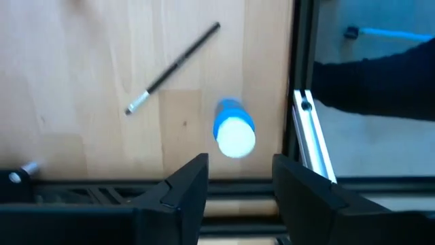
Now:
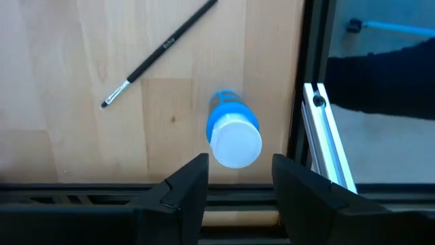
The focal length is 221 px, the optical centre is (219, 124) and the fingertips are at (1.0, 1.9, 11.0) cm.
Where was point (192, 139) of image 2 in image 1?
[201, 140]
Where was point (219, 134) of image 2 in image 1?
[222, 135]
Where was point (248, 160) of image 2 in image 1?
[245, 156]
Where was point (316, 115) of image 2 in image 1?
[304, 118]
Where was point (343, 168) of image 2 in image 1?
[326, 163]
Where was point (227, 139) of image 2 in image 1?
[228, 139]
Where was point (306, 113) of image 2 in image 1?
[296, 117]
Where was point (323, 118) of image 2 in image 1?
[309, 120]
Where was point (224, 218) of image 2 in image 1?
[227, 208]
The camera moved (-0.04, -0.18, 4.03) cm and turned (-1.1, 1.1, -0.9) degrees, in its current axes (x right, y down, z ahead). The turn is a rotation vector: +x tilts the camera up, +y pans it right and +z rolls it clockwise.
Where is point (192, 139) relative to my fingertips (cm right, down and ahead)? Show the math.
Match in image 1: (201, 140)
Lens distortion: small
Corrected for the turn = (201, 140) rotated by (1.1, -1.1, 0.9) degrees = (197, 135)
Parallax in x = 197 - 192 = 5 px, too small to triangulate
Depth ~ 21.8 cm
Right of the camera = (x - centre x) * depth / focal length = (192 - 219) * 21.8 / 221 = -2.7 cm
Down from the camera = (y - centre y) * depth / focal length = (139 - 124) * 21.8 / 221 = 1.5 cm
From the fingertips = (right, down, depth) - fingertips = (-2.7, 1.5, 21.8) - (1.0, 1.9, 11.0) = (-3.7, -0.4, 10.8) cm
Would closing now pinch that exact spot? no
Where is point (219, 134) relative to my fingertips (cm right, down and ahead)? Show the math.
Match in image 1: (222, 135)
Lens distortion: small
Corrected for the turn = (222, 135) rotated by (1.1, -1.1, 0.9) degrees = (218, 131)
Parallax in y = 131 - 134 = -3 px, too small to triangulate
Depth ~ 11.5 cm
Right of the camera = (x - centre x) * depth / focal length = (219 - 219) * 11.5 / 221 = 0.0 cm
Down from the camera = (y - centre y) * depth / focal length = (134 - 124) * 11.5 / 221 = 0.5 cm
From the fingertips = (right, down, depth) - fingertips = (0.0, 0.5, 11.5) - (1.0, 1.9, 11.0) = (-1.0, -1.4, 0.5) cm
Would closing now pinch that exact spot? maybe
